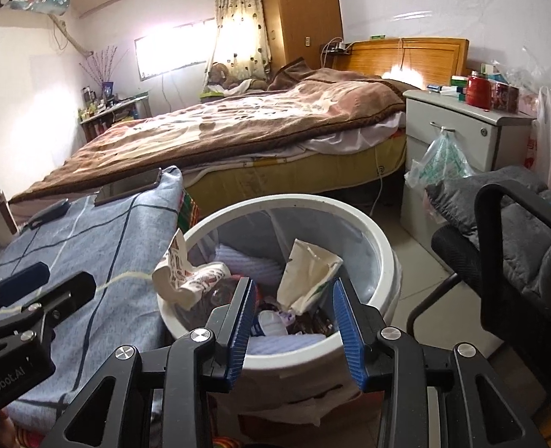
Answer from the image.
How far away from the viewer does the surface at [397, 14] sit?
The surface at [397, 14] lies at roughly 108.5 cm from the camera.
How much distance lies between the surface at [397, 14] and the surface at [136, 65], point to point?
The surface at [397, 14] and the surface at [136, 65] are 260.8 cm apart.
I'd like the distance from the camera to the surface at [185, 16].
Relative to the camera, the surface at [185, 16] sits at a depth of 203.7 cm.
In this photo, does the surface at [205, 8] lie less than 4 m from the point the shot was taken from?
yes
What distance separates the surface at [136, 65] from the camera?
The surface at [136, 65] lies at roughly 219.9 cm from the camera.
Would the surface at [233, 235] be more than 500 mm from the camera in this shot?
no
